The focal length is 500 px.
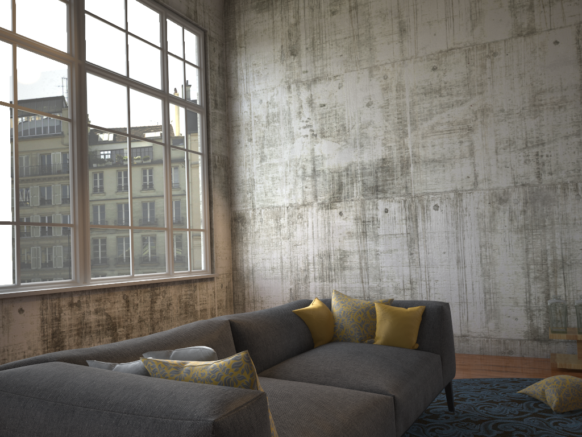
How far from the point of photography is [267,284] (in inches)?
274

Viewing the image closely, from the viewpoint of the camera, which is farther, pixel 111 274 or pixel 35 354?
pixel 111 274

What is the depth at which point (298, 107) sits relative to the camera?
6.78 m

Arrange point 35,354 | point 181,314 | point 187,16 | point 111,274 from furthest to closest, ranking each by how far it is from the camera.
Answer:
1. point 187,16
2. point 181,314
3. point 111,274
4. point 35,354

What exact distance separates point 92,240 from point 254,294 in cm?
256

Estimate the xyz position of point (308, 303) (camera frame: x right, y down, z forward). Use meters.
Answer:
(0.14, 0.53, 3.88)

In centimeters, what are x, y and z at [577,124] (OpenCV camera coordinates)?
(300, -115, 528)

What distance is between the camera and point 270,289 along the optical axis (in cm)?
693

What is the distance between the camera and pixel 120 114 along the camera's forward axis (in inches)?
220

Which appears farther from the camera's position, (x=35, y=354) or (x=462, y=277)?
(x=462, y=277)

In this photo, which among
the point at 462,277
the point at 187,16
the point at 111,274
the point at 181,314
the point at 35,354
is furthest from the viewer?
the point at 187,16

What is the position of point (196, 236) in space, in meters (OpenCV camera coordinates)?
(-1.25, 0.03, 6.66)

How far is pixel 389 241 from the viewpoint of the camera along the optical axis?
6.18 meters

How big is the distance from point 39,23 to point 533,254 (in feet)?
18.0

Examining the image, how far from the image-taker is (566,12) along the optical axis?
5.34 m

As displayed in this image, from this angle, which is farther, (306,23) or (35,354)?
(306,23)

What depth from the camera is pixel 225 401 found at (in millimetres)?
1380

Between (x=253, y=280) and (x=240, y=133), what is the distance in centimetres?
210

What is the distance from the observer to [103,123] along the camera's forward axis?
536 cm

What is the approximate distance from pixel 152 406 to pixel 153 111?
5180 mm

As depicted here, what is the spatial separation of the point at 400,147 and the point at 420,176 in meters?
0.43

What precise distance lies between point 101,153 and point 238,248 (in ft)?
8.17

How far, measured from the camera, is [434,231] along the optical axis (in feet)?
19.5
